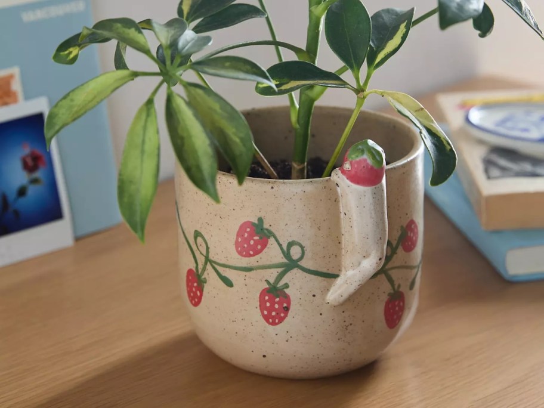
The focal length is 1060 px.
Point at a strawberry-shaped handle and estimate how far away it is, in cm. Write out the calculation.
Pixel: (360, 218)
Edge pixels: (347, 299), (367, 140)
Apparent size = sqrt((367 - 347)^2 + (299 - 140)^2) = 160 px
Real size ≈ 8.6 cm
Distance = focal length * real size / apparent size = 1060 * 8.6 / 160 = 57.0 cm
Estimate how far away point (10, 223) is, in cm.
80.0
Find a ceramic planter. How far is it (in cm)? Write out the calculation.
Pixel: (305, 253)
Edge pixels: (216, 353), (417, 133)
Apparent size = sqrt((417 - 216)^2 + (353 - 133)^2) = 298 px
Real size ≈ 17.2 cm
Distance = focal length * real size / apparent size = 1060 * 17.2 / 298 = 61.2 cm
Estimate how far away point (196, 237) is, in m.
0.62
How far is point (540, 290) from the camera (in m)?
0.76
